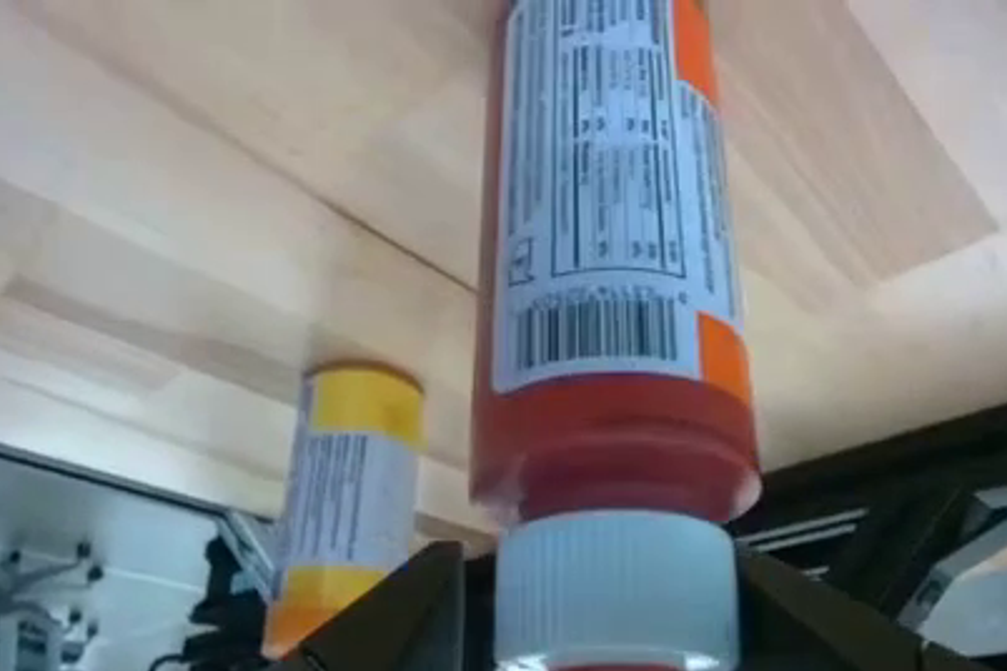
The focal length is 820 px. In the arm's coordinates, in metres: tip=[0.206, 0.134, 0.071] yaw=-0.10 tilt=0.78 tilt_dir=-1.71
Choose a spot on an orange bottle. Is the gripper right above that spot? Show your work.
Orange bottle: pixel (604, 251)
Going straight down, the gripper lands at: (601, 129)
Offset right in the image ≈ -0.003 m
Offset up in the image ≈ 0.029 m (measured in the arm's xy plane; from this camera angle, the point appears below the landing spot)
Image right, in the arm's axes = (cos(yaw), sin(yaw)) = (cos(-0.10), sin(-0.10)) = (0.995, -0.100)
Image up, in the arm's axes = (-sin(yaw), cos(yaw)) = (0.100, 0.995)
Move = offset right * image right + offset up * image up = -0.003 * (0.995, -0.100) + 0.029 * (0.100, 0.995) = (0.000, 0.029) m
Goal = tip + move = (0.206, 0.134) + (0.000, 0.029) = (0.206, 0.163) m
Length of the move = sqrt(0.000^2 + 0.029^2) = 0.029 m
Lined up (within 0.02 m)? 0.029 >= 0.02, so no
